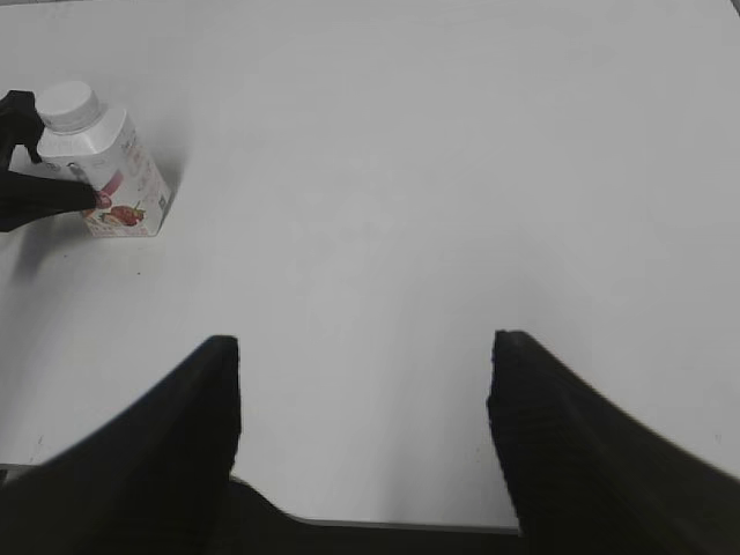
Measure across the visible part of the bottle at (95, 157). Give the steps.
Real size ≈ 12.0 cm
Edges: (56, 86), (139, 235)
Size in the image = √((139 - 56)² + (235 - 86)²) = 171 px
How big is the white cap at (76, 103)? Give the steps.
Real size ≈ 3.7 cm
Edges: (43, 120), (95, 94)
Size in the image = √((95 - 43)² + (120 - 94)²) = 58 px
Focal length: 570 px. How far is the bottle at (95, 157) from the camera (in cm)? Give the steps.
Distance = focal length × real size / size in the image = 570 × 12.0 / 171 = 40.0 cm
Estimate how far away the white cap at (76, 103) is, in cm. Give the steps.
Distance = focal length × real size / size in the image = 570 × 3.7 / 58 = 36.4 cm
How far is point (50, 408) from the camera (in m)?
0.369
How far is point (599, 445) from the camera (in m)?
0.077
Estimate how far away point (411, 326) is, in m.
0.389
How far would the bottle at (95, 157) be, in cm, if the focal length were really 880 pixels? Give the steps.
Distance = focal length × real size / size in the image = 880 × 12.0 / 171 = 61.8 cm
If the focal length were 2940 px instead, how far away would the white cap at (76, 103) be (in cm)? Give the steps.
Distance = focal length × real size / size in the image = 2940 × 3.7 / 58 = 187.6 cm
